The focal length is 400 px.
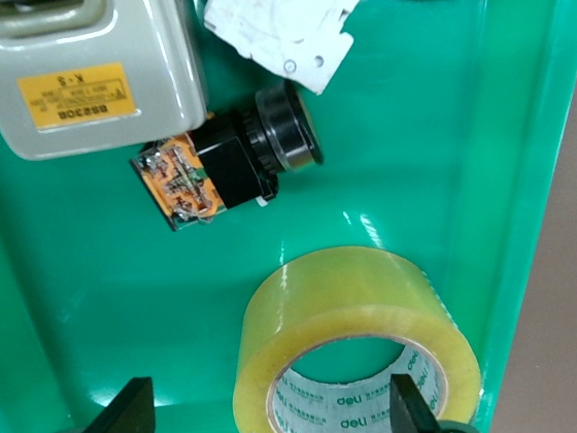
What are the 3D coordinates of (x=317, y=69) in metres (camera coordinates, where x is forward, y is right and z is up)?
(0.130, 0.010, 0.047)

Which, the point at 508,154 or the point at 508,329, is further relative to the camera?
the point at 508,329

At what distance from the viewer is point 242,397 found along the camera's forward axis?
17.0cm

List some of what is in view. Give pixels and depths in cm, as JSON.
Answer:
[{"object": "orange board", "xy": [180, 180], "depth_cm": 15.0}, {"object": "grey switch box", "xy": [80, 58], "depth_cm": 11.2}]

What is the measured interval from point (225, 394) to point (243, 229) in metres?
0.108

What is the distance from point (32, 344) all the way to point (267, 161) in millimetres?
161

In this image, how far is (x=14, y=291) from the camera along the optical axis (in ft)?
0.631

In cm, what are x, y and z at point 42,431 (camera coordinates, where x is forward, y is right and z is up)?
(21.4, -13.4, -11.7)

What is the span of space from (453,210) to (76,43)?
0.164 m

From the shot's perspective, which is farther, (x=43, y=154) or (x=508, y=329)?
(x=508, y=329)

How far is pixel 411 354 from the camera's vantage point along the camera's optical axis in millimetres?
215

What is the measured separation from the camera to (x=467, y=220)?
189mm

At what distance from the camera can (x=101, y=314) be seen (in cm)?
20.5

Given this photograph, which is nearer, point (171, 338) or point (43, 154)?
point (43, 154)

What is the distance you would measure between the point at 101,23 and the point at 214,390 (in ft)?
0.639

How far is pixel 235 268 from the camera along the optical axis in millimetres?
198

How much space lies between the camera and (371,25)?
0.156m

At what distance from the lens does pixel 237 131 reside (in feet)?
0.472
